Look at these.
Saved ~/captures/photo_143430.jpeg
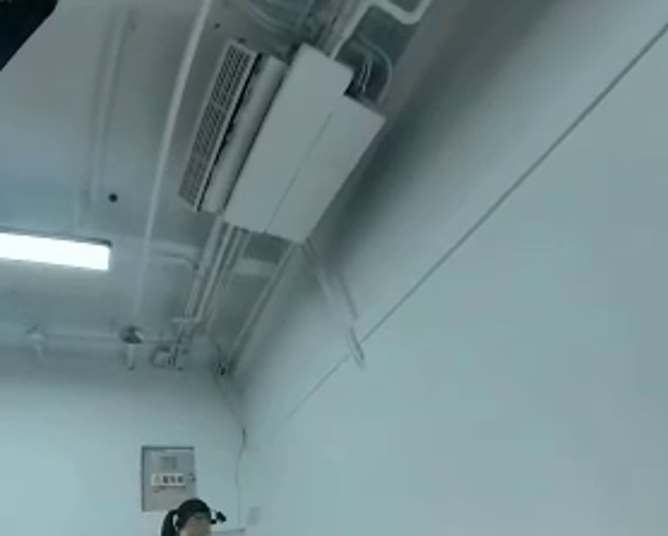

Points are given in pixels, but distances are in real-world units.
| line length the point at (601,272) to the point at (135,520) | 11 feet |
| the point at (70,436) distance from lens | 7 feet |
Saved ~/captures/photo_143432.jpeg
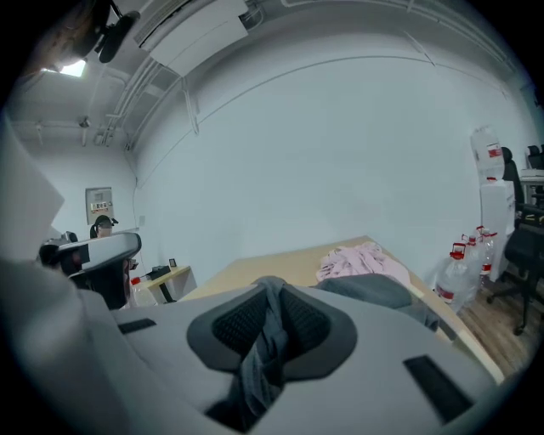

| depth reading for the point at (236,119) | 3 feet |
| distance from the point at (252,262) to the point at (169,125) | 7 feet |
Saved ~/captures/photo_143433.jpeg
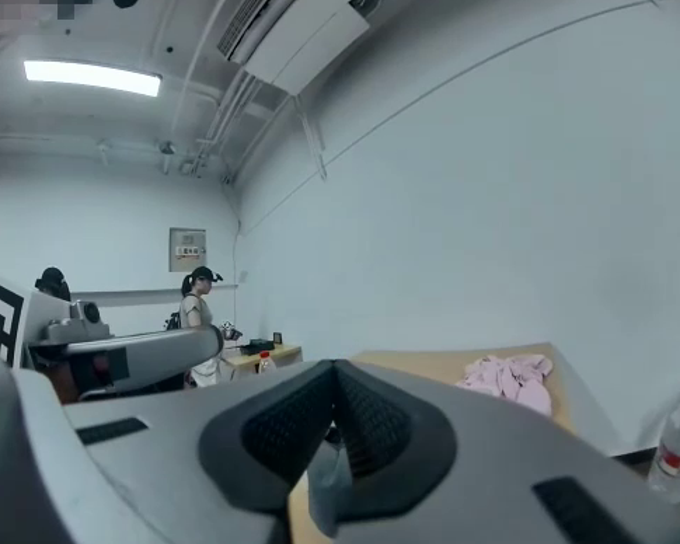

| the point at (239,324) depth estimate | 9 feet |
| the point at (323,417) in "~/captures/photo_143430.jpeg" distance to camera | 7 feet |
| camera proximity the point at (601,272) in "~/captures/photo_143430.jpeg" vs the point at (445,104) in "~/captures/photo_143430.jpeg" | the point at (601,272) in "~/captures/photo_143430.jpeg" |
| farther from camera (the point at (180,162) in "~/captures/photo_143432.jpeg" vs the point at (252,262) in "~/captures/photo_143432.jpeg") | the point at (180,162) in "~/captures/photo_143432.jpeg" |
